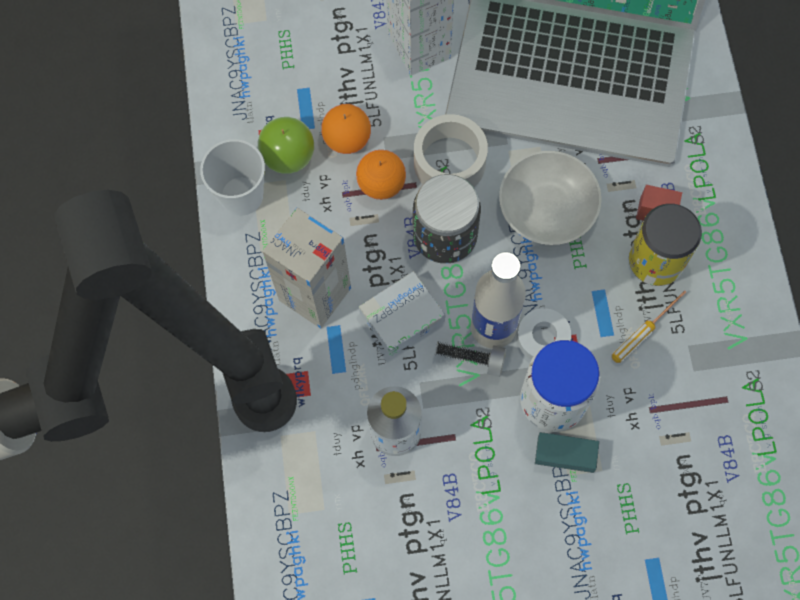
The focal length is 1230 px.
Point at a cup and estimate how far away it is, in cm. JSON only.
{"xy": [234, 175], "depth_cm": 166.0}
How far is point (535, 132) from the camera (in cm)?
167.3
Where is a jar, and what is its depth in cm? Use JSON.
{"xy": [559, 385], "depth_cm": 143.1}
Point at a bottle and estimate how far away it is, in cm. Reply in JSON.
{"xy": [498, 303], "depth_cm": 144.0}
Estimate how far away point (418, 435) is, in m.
1.51
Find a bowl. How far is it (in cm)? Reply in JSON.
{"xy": [550, 197], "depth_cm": 165.1}
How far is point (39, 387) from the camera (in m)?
1.12
